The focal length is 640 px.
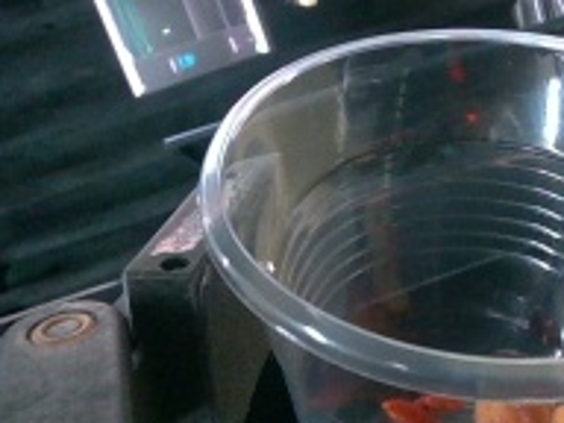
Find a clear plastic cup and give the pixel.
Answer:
[492, 271]

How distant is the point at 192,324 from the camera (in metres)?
0.078

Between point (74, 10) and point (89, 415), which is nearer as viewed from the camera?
point (89, 415)

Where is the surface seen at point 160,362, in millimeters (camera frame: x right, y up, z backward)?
(-14, -18, -81)

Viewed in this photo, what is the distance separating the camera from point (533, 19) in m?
1.946

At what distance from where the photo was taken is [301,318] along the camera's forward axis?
0.066m

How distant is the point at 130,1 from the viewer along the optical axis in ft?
5.741

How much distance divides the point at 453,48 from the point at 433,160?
0.073 feet

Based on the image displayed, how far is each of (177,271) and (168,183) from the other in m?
2.121

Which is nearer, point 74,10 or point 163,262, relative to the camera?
point 163,262

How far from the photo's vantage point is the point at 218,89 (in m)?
2.049

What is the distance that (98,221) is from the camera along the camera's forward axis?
2217 mm

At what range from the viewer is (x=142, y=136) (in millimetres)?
2115

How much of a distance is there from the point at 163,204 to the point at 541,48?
6.991 ft

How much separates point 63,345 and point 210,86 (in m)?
2.034

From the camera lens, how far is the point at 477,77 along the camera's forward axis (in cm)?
11.2

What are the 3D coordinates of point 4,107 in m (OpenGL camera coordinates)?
(-0.813, 0.316, -2.090)
